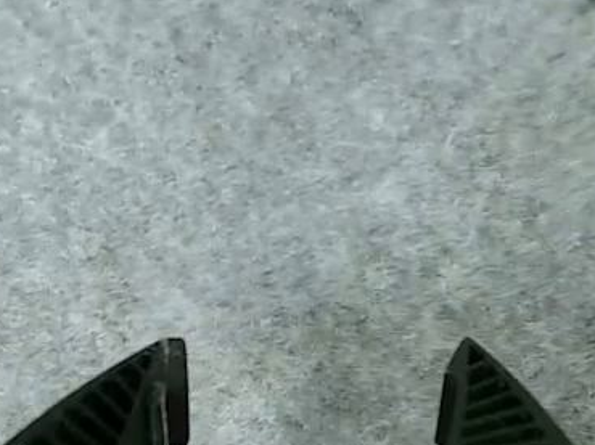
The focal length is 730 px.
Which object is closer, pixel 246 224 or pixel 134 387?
pixel 134 387

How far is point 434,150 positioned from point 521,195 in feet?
0.07

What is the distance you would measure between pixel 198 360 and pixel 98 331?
2.5 cm

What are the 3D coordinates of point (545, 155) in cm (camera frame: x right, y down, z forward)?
(5.2, -1.4, 16.2)

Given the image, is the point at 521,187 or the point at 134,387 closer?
the point at 134,387

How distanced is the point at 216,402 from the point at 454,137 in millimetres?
82

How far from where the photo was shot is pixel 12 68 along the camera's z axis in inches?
5.92

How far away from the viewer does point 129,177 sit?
158 millimetres

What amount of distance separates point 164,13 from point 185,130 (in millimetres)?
24

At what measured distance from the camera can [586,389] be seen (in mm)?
178

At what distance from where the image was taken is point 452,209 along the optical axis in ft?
0.54

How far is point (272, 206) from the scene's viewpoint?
6.37 inches

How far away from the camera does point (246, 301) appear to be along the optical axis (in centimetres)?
16.7

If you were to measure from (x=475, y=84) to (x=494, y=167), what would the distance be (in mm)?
18

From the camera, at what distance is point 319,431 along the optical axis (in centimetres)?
17.7

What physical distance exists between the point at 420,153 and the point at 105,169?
0.224ft

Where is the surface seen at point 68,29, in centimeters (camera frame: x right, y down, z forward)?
(-4.7, -4.0, 14.9)

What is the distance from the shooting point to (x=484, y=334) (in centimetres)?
17.3

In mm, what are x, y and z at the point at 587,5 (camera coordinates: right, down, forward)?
(57, -43, 155)

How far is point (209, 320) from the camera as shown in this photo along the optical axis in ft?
0.55

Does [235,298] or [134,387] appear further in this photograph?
[235,298]
